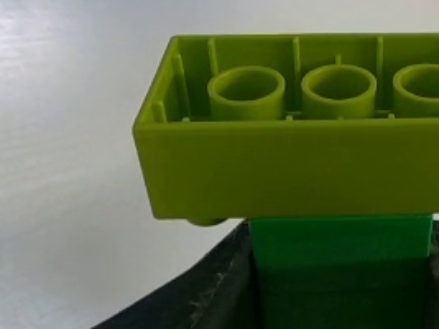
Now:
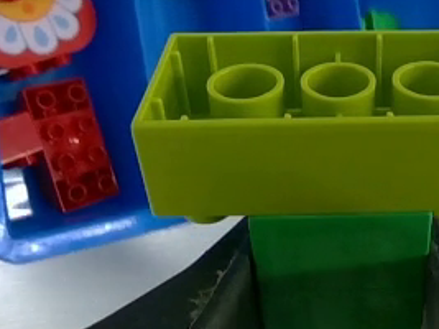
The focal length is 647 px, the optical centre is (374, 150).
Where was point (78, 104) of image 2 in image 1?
out of view
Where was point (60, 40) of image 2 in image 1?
out of view
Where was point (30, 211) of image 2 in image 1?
out of view
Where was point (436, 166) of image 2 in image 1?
moved
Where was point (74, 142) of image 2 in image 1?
out of view
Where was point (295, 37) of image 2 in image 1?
moved
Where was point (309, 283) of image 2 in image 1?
moved
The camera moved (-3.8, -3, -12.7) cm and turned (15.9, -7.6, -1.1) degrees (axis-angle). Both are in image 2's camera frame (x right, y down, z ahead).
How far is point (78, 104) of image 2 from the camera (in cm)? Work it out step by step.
In image 1: out of view, so can't triangulate
Depth by eye ≈ 32.5 cm
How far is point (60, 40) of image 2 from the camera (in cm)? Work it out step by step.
In image 1: out of view, so can't triangulate
Depth by eye ≈ 31.1 cm
